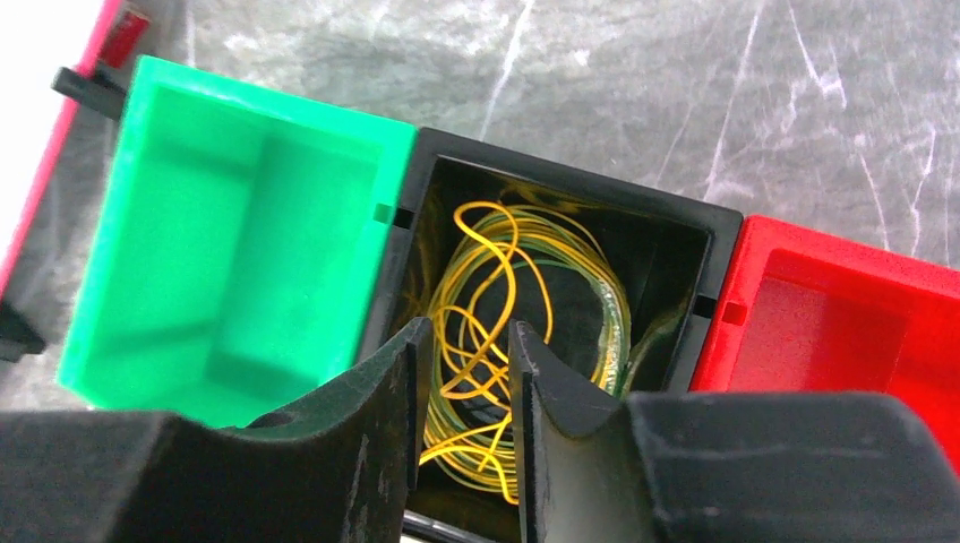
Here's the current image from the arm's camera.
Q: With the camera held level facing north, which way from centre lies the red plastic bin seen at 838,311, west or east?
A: east
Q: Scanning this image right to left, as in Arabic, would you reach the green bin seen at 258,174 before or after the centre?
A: after
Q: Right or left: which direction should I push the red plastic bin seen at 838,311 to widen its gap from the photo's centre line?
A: right
